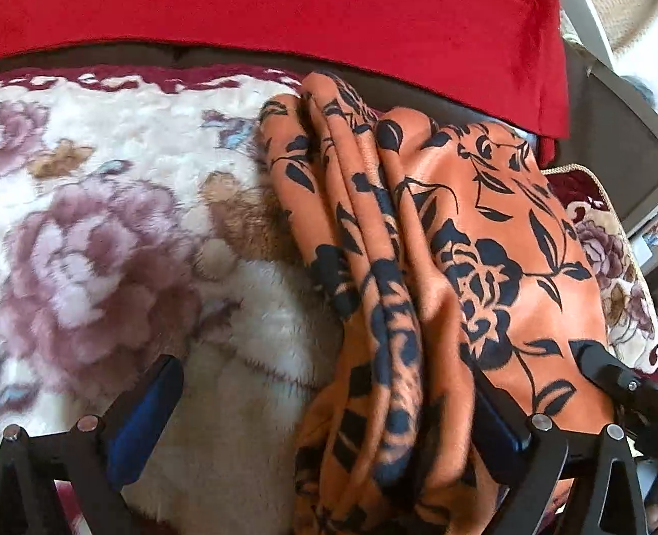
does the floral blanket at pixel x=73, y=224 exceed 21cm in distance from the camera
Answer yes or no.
No.
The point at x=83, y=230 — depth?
12.7cm.
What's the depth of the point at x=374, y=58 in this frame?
33.4cm.
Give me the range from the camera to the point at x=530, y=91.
40.9cm.
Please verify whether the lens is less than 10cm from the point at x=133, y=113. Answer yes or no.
No.
